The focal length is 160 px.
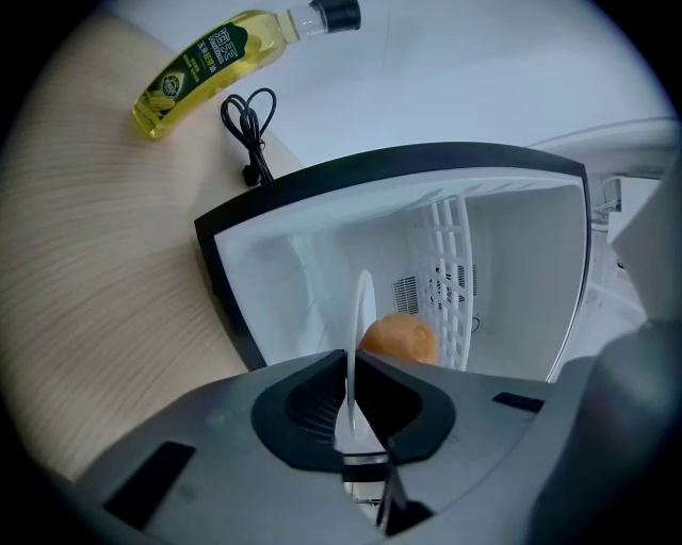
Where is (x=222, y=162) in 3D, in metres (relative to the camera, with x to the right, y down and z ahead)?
(-0.165, -0.150, 0.163)

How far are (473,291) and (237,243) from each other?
42.1 cm

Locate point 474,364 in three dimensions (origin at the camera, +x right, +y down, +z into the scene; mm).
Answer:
(285, 202, 261)

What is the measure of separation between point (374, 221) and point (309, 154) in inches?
19.13

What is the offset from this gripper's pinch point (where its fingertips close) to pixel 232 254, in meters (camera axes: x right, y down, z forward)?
(-0.096, -0.067, 0.004)

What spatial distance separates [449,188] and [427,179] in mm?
35

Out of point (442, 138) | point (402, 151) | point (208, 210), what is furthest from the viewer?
point (442, 138)

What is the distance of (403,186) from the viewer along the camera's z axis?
9.2 centimetres

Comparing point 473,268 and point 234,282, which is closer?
point 234,282

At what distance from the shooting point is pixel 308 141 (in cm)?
44.4

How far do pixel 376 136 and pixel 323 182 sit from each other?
2.064ft

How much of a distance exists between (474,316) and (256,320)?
1.425 ft

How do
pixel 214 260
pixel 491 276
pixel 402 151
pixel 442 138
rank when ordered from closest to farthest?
pixel 402 151
pixel 214 260
pixel 491 276
pixel 442 138

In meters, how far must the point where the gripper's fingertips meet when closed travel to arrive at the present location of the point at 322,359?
0.029

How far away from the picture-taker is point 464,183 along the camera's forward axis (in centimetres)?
9.4

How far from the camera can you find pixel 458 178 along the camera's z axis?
0.086m

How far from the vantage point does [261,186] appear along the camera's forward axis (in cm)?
9.6

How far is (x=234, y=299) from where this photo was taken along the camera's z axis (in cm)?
12.1

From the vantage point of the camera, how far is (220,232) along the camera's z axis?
104mm

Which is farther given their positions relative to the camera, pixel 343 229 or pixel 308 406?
pixel 343 229

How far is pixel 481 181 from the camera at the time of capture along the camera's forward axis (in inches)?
3.60

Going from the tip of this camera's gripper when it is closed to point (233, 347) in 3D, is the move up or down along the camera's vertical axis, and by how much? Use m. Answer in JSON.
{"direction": "down", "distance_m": 0.027}

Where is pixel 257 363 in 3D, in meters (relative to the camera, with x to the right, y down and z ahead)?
(-0.089, 0.096, 0.143)

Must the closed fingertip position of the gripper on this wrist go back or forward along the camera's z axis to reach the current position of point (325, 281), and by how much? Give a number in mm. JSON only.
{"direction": "forward", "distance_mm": 207}

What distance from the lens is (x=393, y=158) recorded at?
0.085m

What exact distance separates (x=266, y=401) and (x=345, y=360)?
59mm
